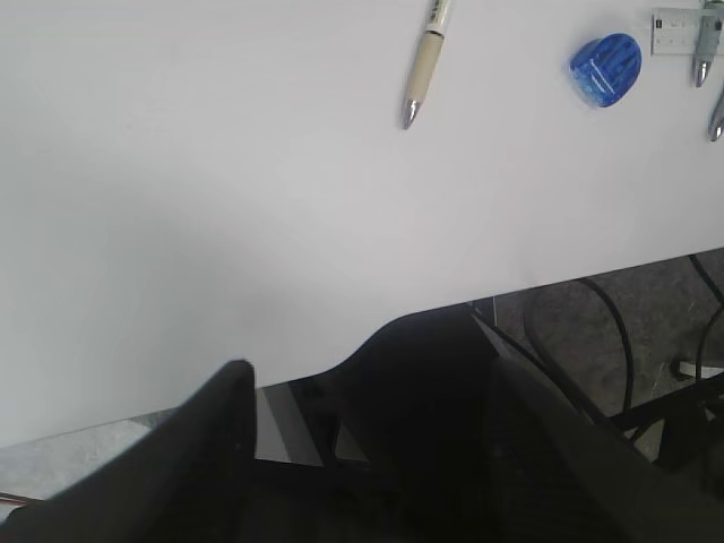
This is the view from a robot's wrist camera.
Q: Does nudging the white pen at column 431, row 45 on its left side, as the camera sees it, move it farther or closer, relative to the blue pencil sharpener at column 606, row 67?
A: Closer.
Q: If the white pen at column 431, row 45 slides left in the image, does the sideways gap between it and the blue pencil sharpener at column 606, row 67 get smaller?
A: No.
